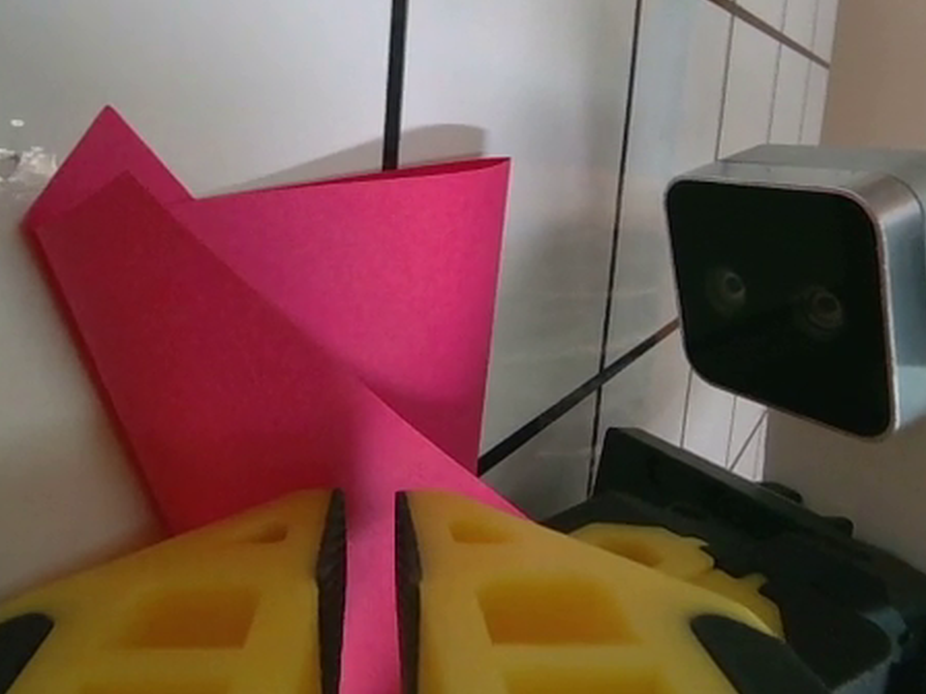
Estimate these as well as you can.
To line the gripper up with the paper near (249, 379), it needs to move 1.3 cm left.
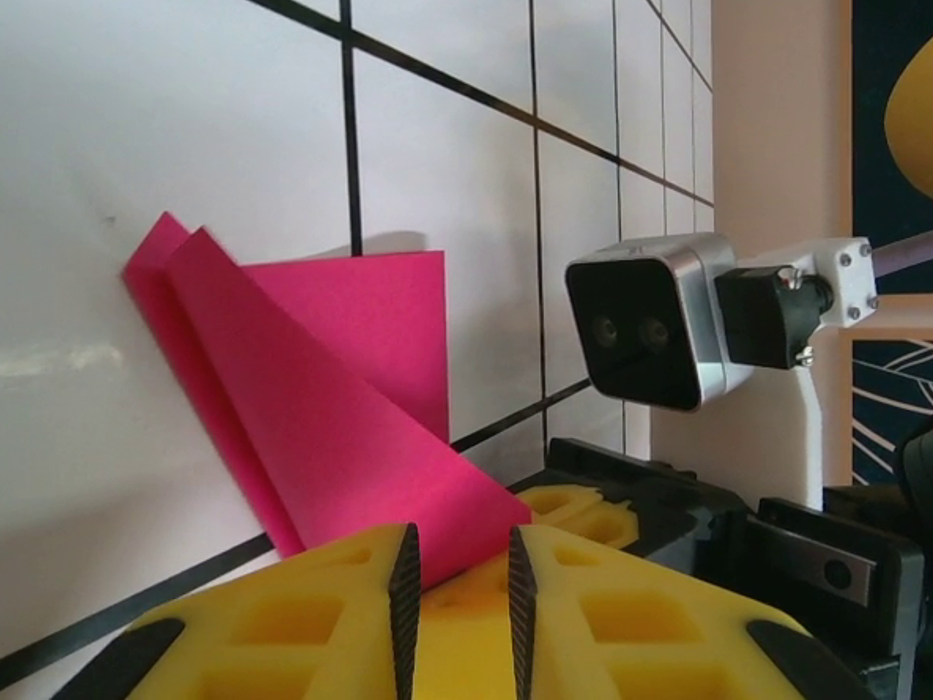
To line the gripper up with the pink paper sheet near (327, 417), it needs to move 2.4 cm left.
